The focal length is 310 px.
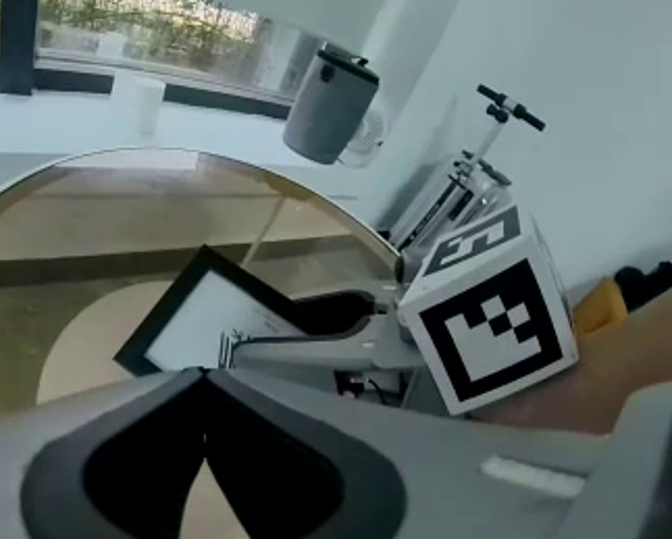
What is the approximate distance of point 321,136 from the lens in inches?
33.96

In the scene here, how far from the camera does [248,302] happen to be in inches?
8.95

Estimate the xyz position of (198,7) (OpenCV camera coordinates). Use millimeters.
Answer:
(-335, -765, 661)

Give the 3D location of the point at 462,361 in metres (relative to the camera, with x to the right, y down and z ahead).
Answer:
(0.058, 0.041, 0.149)

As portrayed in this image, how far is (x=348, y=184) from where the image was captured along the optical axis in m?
1.082

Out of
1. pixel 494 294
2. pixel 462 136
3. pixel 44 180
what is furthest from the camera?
pixel 462 136

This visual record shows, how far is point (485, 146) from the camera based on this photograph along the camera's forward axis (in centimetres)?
118.2

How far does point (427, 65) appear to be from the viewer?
2.893 ft

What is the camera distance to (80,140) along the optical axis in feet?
1.357

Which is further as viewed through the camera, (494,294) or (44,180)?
(44,180)

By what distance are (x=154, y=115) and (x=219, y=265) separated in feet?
1.757

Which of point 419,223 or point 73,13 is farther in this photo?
point 419,223

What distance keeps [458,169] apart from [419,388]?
117.7cm

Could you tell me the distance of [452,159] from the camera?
126.3 cm

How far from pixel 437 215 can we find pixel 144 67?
1.141 metres

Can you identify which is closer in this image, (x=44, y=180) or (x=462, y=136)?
(x=44, y=180)

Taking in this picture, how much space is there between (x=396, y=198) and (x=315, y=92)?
70.4cm

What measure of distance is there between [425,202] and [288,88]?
69.9cm

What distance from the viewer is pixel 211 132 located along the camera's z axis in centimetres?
70.9

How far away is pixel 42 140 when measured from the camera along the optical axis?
35.8 centimetres

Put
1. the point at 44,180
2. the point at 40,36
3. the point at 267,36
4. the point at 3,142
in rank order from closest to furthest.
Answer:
the point at 44,180
the point at 3,142
the point at 40,36
the point at 267,36

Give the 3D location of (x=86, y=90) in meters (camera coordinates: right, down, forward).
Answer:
(-0.586, -0.446, 0.522)

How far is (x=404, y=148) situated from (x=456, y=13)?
1.582 ft
